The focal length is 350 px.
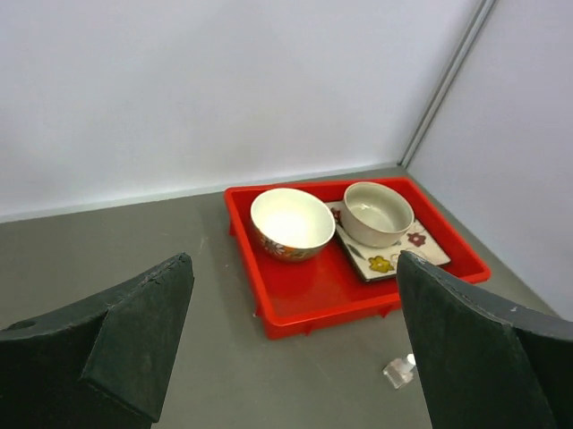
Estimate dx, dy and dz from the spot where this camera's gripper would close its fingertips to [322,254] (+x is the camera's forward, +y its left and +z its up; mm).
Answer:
(532, -61, -57)

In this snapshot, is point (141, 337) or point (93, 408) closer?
point (93, 408)

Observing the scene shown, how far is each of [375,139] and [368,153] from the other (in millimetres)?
43

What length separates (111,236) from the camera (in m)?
0.61

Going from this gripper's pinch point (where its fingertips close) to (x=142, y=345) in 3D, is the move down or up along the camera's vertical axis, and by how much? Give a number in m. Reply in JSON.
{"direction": "down", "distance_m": 0.019}

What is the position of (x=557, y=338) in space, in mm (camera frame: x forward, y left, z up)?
(63, -48, -22)

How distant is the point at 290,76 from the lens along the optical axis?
2.249 feet

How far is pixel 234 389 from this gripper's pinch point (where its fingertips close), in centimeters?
39.6

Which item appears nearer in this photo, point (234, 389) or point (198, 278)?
point (234, 389)

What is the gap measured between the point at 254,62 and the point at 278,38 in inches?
2.32

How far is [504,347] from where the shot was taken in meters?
0.07

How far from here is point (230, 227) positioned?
2.142 feet

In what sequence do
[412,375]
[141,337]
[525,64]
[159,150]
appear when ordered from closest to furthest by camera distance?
[141,337] → [412,375] → [159,150] → [525,64]

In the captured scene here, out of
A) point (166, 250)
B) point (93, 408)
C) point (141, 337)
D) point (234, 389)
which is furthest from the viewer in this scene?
point (166, 250)

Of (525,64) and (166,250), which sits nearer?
(166,250)

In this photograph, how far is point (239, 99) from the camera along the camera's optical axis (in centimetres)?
67.0

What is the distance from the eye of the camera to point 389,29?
0.71 m

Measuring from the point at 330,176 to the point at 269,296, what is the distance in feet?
1.42

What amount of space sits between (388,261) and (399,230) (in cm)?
7.9

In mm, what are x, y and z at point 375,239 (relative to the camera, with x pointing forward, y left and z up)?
(660, -159, -45)

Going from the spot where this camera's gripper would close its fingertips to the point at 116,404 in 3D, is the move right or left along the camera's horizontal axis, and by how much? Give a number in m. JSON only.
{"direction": "left", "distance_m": 0.045}

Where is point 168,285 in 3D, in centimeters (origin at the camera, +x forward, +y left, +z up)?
(12.3, 4.3, -2.5)

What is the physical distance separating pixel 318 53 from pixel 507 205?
1.789 feet

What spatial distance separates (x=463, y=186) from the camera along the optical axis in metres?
0.89

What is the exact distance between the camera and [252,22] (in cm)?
58.2

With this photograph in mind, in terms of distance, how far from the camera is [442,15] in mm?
747

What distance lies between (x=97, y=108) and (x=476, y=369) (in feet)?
2.09
